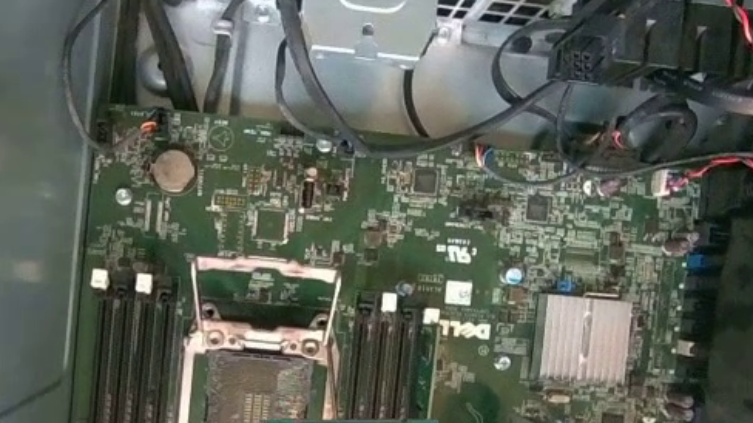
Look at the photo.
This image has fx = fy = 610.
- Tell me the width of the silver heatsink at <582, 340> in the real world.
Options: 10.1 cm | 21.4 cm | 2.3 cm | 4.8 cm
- 4.8 cm
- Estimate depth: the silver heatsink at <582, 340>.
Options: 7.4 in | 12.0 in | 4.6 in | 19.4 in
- 12.0 in
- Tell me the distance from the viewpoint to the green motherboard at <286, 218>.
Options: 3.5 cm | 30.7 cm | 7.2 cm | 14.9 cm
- 30.7 cm
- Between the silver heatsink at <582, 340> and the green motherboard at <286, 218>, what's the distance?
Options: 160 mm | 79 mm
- 160 mm
